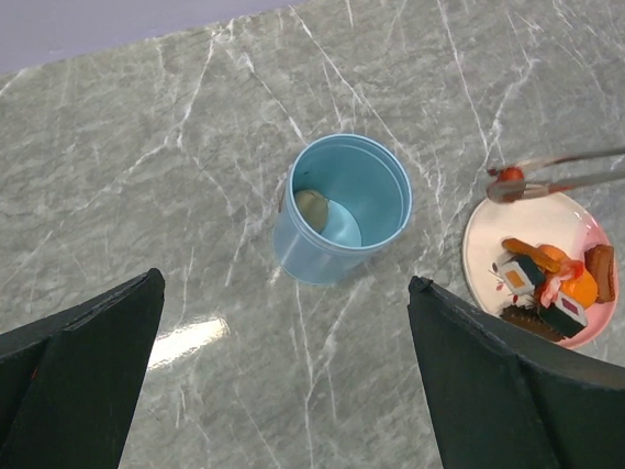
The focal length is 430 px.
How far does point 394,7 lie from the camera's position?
633 millimetres

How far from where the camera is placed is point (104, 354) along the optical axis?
0.347 feet

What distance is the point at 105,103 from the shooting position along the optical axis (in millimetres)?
509

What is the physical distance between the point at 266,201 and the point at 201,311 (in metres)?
0.146

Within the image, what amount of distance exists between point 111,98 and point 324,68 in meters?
0.275

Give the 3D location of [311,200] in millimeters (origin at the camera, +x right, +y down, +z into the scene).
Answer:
(-1, -36, 453)

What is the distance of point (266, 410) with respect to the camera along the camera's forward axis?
1.455ft

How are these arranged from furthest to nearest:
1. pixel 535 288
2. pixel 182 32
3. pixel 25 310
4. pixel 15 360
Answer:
1. pixel 182 32
2. pixel 535 288
3. pixel 25 310
4. pixel 15 360

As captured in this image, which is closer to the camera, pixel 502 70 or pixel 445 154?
pixel 445 154

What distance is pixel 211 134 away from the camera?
522mm

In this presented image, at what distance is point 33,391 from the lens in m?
0.078

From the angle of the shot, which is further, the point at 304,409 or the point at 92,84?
the point at 92,84

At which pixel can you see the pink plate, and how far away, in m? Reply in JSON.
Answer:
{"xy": [484, 247], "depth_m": 0.534}

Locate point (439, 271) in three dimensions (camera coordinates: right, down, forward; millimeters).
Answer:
(154, 45, 523)

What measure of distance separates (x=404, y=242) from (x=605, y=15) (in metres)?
0.552

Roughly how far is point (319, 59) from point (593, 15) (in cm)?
48.0

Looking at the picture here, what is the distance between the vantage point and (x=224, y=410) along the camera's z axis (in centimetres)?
43.6

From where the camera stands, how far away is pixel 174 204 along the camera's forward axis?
0.488 m
